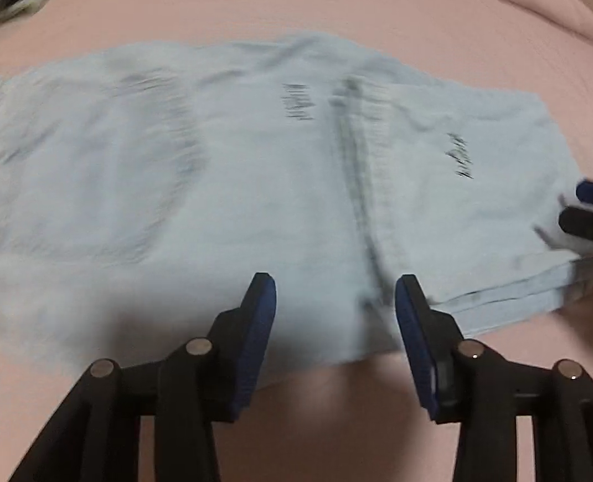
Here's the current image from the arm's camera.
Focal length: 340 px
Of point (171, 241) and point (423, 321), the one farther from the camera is point (171, 241).
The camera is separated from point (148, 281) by 0.140m.
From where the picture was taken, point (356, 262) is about 0.159m away.
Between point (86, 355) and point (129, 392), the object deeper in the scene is point (86, 355).
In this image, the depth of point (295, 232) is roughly 0.162m.
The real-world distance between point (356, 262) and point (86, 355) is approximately 0.132m.
